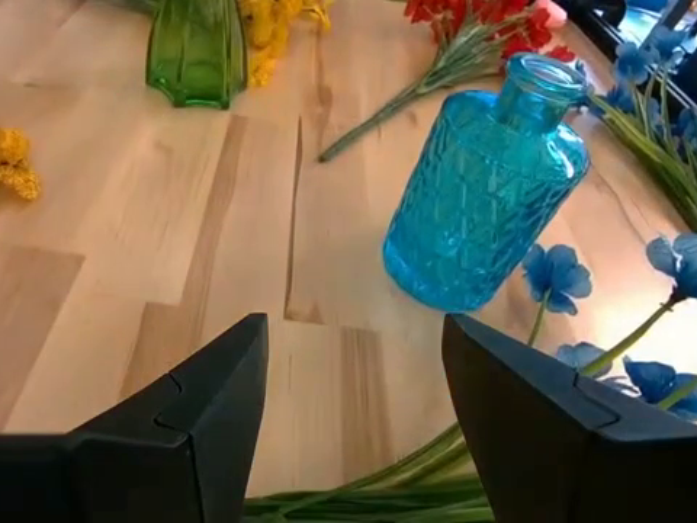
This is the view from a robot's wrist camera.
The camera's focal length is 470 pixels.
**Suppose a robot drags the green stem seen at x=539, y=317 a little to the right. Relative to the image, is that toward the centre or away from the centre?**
Away from the centre.

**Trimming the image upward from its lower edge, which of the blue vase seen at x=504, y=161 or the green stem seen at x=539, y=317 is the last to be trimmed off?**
The blue vase.

